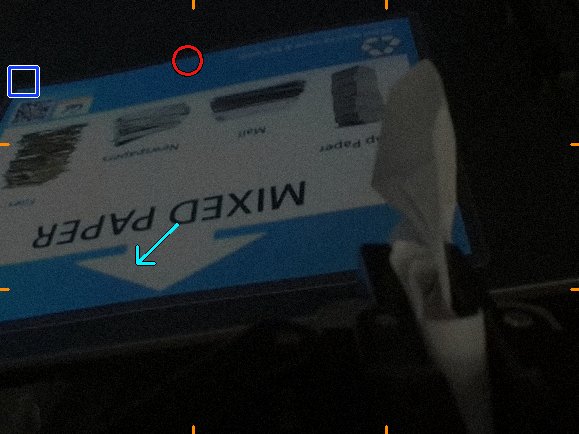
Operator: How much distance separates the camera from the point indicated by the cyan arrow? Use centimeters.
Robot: 33.2 cm
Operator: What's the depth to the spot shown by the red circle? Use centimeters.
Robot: 46.7 cm
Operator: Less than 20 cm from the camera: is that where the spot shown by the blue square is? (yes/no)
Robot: no
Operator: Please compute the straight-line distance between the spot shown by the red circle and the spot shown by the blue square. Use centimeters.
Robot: 12.9 cm
